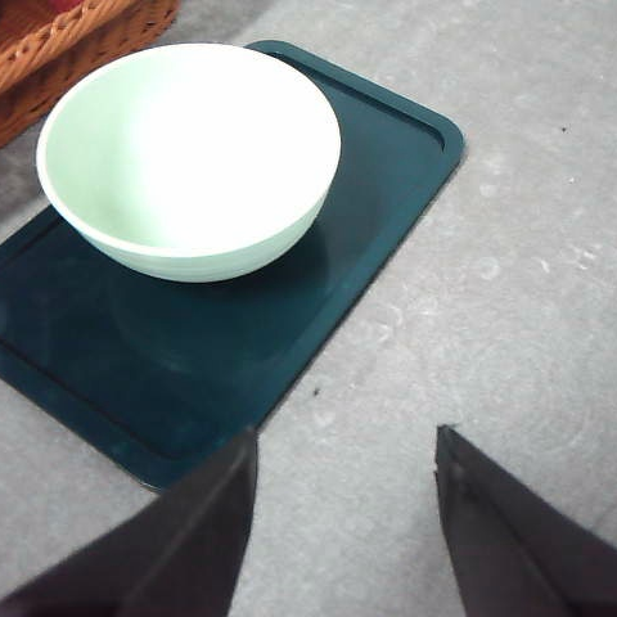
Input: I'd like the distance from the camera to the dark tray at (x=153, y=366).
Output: 26.9 cm
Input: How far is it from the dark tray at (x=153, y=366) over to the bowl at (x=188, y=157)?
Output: 11.7 cm
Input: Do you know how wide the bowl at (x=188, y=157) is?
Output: 13.0 cm
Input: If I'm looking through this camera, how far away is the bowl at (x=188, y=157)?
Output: 31.3 cm
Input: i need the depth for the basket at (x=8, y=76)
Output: 28.0 cm
